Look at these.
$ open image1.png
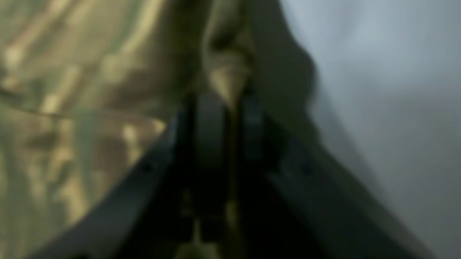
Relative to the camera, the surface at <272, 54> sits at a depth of 12.7 centimeters.
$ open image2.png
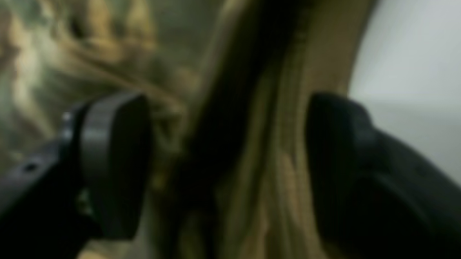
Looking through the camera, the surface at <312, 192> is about 10.2 centimeters away.
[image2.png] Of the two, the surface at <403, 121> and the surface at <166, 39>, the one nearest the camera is the surface at <403, 121>.
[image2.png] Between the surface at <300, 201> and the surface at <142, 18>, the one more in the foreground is the surface at <300, 201>.
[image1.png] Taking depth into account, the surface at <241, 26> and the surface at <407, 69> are 5.6 centimeters apart.
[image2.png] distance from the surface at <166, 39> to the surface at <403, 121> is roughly 8.4 centimeters
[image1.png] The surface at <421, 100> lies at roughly 10.5 centimeters from the camera.
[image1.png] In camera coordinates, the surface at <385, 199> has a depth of 10.7 centimeters.
